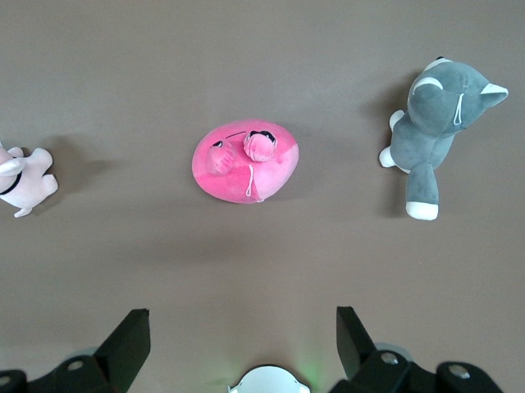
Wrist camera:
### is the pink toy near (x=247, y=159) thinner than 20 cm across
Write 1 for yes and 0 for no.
1

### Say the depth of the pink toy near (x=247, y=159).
48.4 cm.

